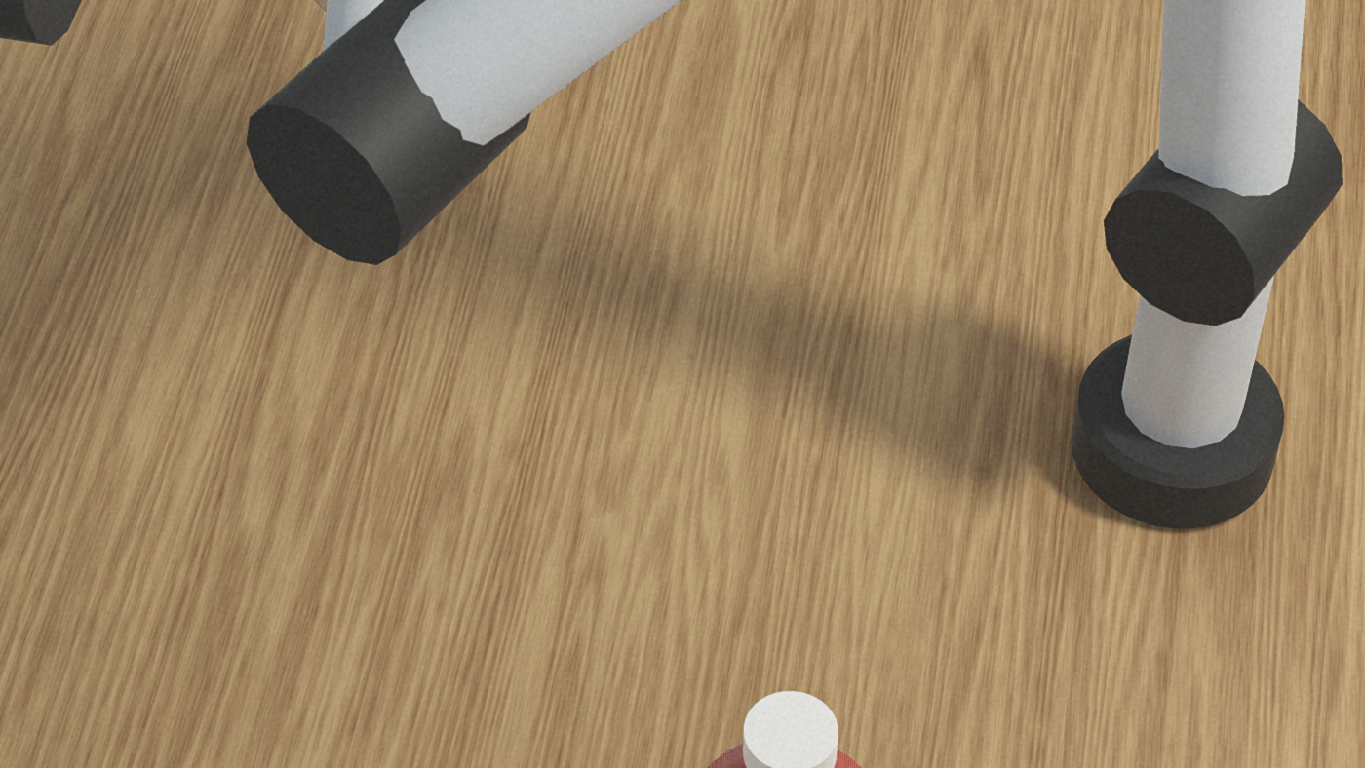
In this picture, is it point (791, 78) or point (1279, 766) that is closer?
point (1279, 766)

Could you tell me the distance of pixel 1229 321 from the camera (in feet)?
3.73

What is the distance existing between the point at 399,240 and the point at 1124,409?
386 mm

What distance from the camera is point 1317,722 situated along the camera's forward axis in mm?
1186

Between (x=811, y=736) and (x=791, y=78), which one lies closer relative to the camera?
(x=811, y=736)

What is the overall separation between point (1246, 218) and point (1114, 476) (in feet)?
0.52

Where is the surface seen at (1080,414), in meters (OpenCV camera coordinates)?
(0.162, 0.013, 1.243)

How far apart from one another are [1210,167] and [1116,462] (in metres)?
0.16

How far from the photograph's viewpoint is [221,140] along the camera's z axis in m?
1.38

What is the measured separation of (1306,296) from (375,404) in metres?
0.41

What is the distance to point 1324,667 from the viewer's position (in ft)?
3.94

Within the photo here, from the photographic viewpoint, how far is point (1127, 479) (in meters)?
1.23

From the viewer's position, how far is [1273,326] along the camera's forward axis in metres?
1.31

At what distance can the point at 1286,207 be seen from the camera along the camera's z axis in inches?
44.29

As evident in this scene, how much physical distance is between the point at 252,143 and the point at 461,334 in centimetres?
33.1

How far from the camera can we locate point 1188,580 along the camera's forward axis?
1.23 meters

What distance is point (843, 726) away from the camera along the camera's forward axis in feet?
3.88

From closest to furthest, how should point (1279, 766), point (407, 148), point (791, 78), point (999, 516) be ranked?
point (407, 148) → point (1279, 766) → point (999, 516) → point (791, 78)

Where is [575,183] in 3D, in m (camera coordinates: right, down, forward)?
(-0.048, -0.090, 1.366)

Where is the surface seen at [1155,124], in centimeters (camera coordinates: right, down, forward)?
(21.6, -11.9, 139.1)

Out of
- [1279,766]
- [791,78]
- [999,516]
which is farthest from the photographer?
[791,78]

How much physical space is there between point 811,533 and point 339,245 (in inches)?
12.45

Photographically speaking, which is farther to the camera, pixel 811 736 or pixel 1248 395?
pixel 1248 395
